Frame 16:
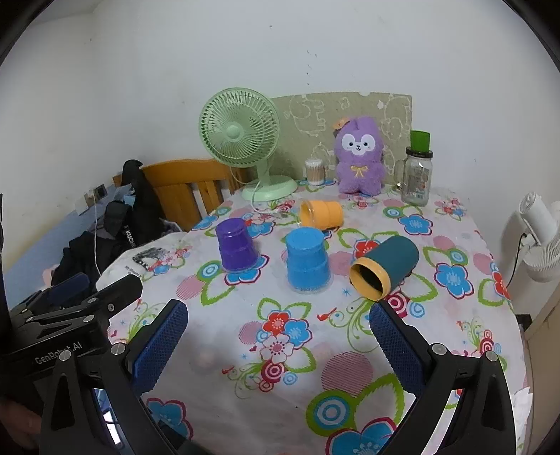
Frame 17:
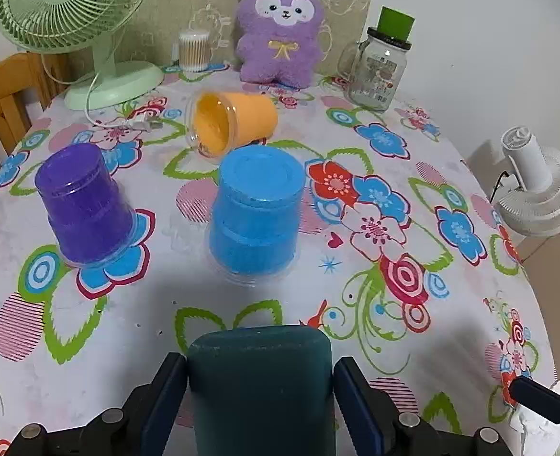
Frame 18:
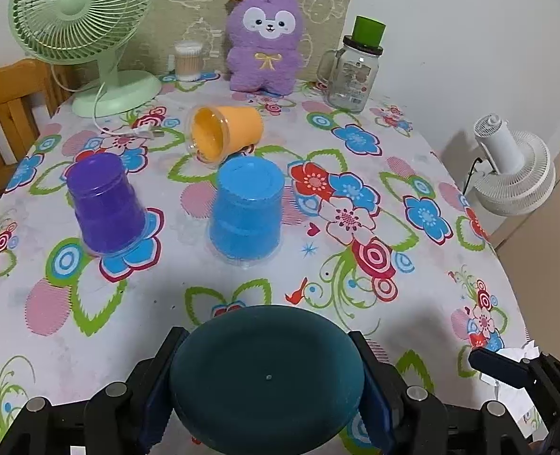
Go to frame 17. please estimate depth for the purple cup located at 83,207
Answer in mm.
167
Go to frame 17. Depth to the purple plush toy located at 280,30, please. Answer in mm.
383
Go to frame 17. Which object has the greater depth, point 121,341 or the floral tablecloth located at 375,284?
floral tablecloth located at 375,284
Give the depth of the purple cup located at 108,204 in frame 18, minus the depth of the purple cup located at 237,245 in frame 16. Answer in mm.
-142
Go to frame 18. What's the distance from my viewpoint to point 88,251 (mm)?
243
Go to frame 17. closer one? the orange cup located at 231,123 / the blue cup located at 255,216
blue cup
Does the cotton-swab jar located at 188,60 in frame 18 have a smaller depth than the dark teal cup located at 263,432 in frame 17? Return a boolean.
False
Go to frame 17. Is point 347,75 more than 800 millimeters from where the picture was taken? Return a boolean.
False
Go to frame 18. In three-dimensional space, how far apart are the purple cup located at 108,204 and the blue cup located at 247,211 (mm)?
117
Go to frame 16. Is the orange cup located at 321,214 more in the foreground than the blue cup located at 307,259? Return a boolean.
False
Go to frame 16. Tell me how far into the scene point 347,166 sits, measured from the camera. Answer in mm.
552
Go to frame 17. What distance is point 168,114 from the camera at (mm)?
353
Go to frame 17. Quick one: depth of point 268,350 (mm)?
102
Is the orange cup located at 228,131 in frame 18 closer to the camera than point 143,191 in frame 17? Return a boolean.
False
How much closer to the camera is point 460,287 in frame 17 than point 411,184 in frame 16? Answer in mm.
207
